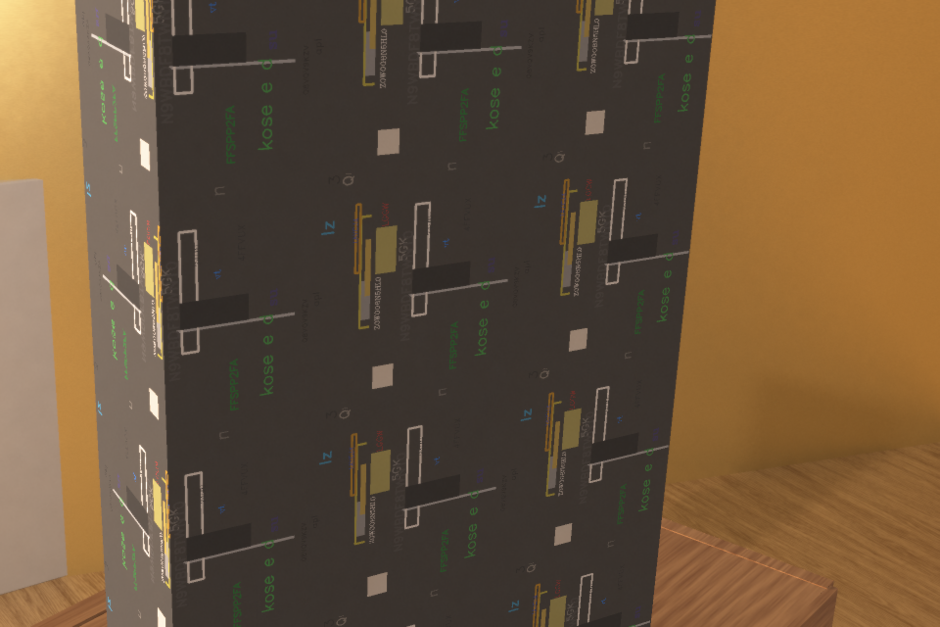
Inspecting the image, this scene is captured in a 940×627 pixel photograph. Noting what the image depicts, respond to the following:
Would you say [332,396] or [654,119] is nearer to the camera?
[332,396]

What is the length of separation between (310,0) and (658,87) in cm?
11.5

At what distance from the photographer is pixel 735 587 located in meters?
0.590

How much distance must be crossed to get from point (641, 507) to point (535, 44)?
0.536 feet

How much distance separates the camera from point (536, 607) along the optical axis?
0.452m

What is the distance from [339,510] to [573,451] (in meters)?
0.081

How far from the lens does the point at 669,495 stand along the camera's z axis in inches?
155.29

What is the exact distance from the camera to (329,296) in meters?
0.374

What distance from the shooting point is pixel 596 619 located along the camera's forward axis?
468 millimetres

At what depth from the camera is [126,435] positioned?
394mm

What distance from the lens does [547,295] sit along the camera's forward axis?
41.3cm

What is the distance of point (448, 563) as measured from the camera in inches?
16.79

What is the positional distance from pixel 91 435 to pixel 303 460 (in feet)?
9.993

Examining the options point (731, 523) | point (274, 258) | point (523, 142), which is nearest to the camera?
point (274, 258)

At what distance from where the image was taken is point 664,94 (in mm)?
411

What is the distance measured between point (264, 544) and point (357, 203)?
9.9cm

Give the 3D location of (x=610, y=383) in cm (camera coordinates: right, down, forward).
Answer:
(4.4, 2.2, 43.7)

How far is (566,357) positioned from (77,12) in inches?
6.71

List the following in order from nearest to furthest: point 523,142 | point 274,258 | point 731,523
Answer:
point 274,258 < point 523,142 < point 731,523

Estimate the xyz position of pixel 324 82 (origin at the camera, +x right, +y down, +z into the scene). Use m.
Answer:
(-0.037, -0.058, 0.353)

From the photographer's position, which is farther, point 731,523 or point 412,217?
point 731,523

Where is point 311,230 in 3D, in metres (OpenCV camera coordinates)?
(-0.041, -0.021, 0.365)
